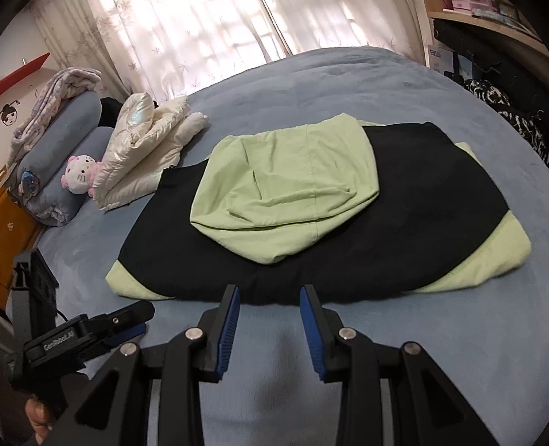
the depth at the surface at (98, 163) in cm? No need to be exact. 72
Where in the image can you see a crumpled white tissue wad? Not in the image.
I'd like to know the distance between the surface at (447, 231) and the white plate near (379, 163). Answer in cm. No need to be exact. White plate not found.
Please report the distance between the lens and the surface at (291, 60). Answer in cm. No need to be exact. 92
